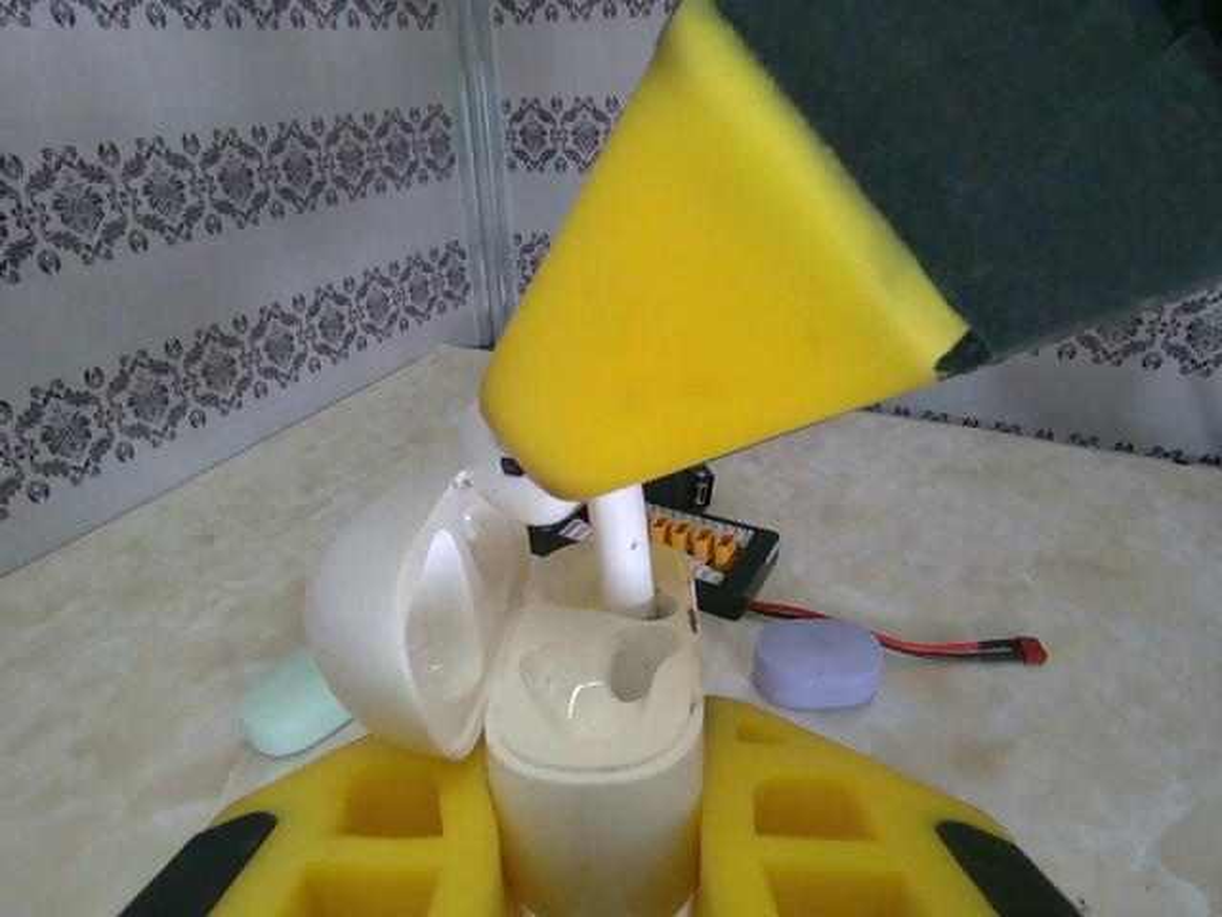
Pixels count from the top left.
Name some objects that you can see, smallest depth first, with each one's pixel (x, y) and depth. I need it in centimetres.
1. mint green soap bar: [291, 707]; 33.4 cm
2. purple soap bar: [806, 663]; 34.5 cm

